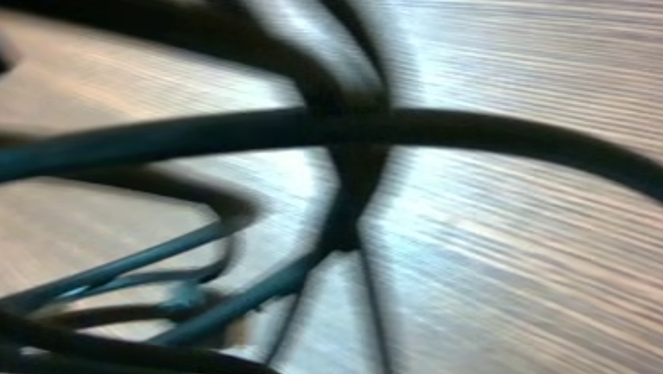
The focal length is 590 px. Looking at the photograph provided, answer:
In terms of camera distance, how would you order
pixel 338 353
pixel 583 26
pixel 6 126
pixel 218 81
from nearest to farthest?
pixel 583 26, pixel 338 353, pixel 218 81, pixel 6 126

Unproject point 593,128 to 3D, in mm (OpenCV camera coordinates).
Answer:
(100, -22, 229)

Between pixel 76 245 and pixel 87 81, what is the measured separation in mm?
119

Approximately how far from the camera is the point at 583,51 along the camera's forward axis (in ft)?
0.778

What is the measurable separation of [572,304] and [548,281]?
1.2cm

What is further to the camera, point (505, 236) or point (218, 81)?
point (218, 81)

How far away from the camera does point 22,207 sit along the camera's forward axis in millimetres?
426

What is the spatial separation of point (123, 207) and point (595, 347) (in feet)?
0.909

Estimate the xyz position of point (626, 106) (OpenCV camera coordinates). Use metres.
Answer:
(0.110, -0.030, 0.224)

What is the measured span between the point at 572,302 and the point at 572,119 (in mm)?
71

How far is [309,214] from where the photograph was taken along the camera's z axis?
0.288 metres

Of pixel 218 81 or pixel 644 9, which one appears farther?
pixel 218 81

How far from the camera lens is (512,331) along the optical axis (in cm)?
22.8

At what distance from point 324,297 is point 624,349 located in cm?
12.6

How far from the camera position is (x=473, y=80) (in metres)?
0.258

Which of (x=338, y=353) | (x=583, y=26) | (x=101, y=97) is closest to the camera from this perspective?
(x=583, y=26)

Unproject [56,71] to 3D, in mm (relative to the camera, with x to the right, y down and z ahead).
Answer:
(-211, -89, 437)

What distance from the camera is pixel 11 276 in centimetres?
41.6

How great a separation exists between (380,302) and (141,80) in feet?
0.741

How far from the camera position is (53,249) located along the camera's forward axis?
39.5 centimetres

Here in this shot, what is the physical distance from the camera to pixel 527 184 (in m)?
0.237

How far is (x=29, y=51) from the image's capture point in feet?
1.523

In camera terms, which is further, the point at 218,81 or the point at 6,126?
the point at 6,126
